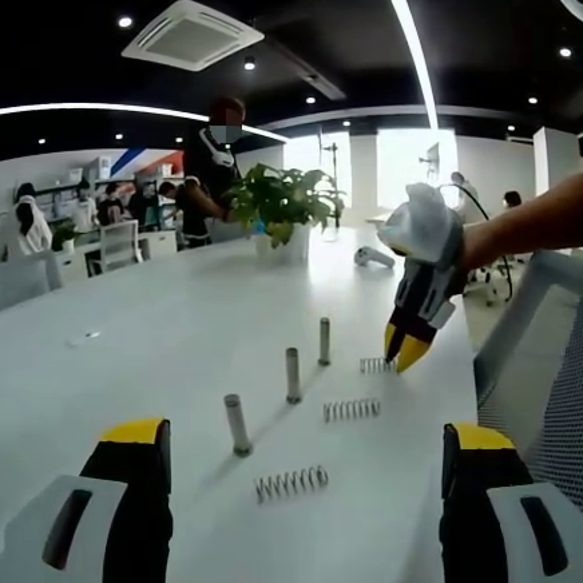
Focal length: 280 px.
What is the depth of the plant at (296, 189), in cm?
85.1
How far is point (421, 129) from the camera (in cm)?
412.0
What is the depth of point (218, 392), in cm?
28.5
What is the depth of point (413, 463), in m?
0.188
